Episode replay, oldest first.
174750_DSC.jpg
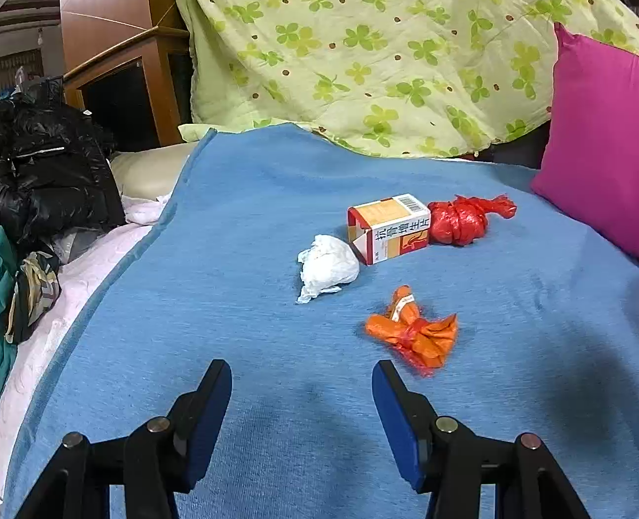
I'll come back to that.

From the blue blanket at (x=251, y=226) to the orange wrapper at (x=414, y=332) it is 27.8 centimetres.
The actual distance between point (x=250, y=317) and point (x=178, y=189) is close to 36.7 centimetres.
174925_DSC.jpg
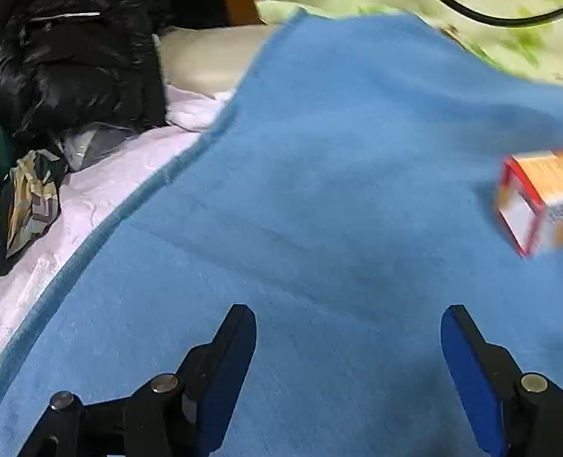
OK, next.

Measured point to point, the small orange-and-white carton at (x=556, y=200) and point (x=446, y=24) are 45.0 centimetres apart.
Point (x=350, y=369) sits 17.3 centimetres from the camera.
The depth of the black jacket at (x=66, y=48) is 41.6 centimetres.
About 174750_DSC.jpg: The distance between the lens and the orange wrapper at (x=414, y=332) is 21.3 centimetres.
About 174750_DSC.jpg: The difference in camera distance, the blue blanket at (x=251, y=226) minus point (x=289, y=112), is -37.1 centimetres.
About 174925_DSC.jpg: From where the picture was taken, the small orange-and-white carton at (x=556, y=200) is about 17.1 centimetres away.
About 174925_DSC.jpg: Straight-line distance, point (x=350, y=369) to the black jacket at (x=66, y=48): 53.8 centimetres.
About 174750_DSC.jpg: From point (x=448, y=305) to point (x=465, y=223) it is 10.8 centimetres.
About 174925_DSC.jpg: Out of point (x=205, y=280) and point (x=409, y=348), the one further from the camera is point (x=205, y=280).
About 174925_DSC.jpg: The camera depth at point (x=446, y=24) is 47.8 centimetres.
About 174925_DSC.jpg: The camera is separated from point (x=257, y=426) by 15.9 centimetres.
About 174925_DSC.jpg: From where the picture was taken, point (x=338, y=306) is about 20.5 centimetres away.
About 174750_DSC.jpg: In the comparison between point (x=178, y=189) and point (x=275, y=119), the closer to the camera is point (x=178, y=189).
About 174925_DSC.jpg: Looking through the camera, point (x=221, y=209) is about 29.9 centimetres away.
